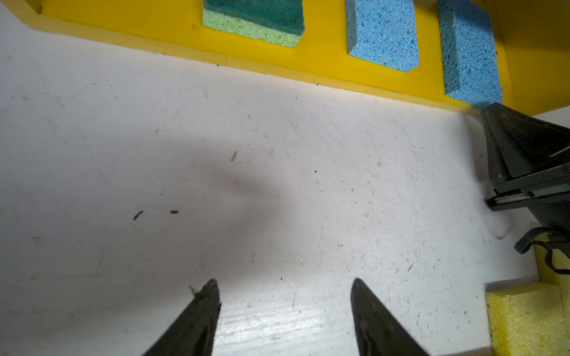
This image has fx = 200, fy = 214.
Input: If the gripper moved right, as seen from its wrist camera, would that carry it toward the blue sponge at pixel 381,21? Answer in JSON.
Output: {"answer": "yes"}
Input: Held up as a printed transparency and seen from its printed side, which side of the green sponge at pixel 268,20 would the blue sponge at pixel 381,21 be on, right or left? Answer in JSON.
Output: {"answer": "right"}
